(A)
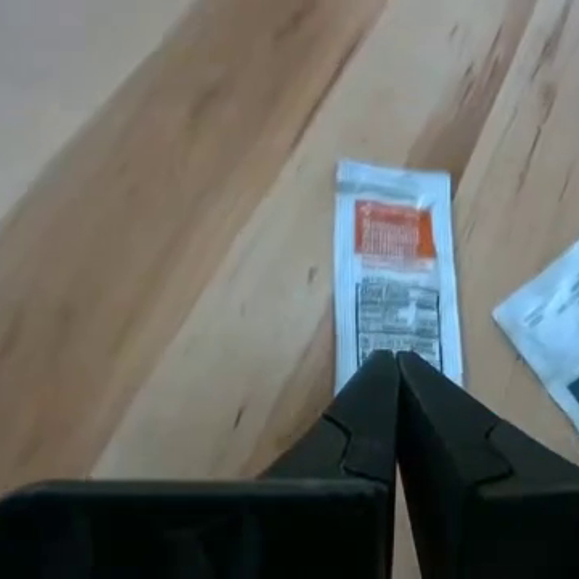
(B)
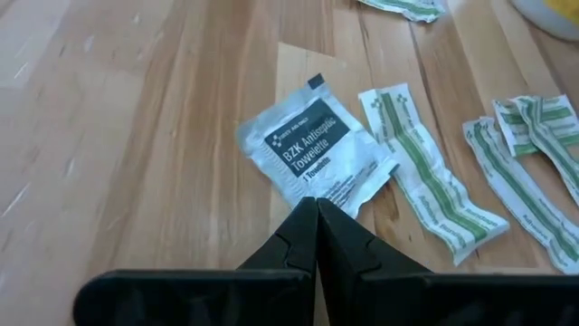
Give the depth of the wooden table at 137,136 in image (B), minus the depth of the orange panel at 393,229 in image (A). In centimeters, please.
-3.0 centimeters
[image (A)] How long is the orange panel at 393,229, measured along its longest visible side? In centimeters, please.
2.1 centimeters
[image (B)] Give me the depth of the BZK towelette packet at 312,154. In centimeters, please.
12.2 centimeters
